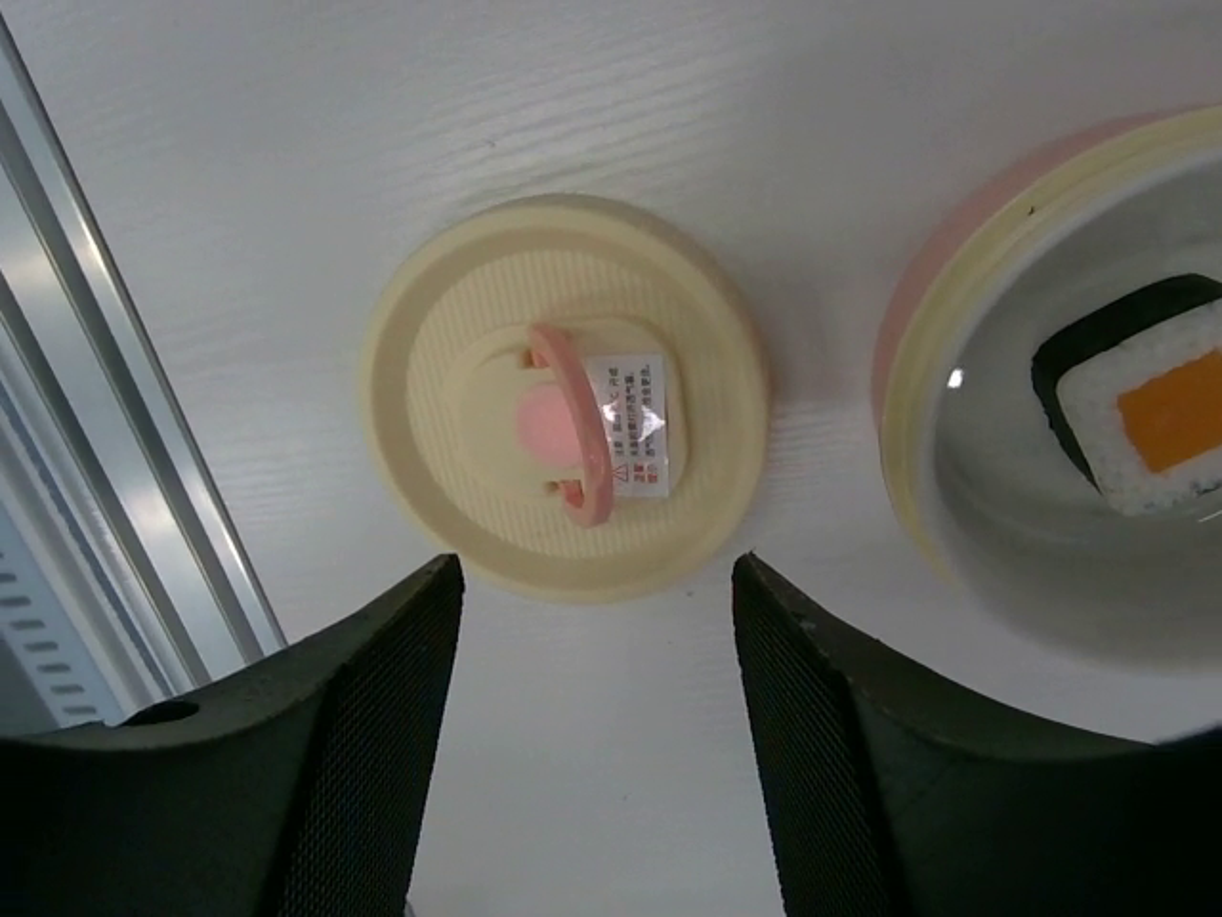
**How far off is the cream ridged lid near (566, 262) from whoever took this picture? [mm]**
189 mm

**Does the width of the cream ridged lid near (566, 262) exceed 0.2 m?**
Nope

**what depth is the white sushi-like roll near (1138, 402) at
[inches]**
6.1 in

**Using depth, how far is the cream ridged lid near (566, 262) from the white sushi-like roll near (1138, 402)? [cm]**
13.2 cm

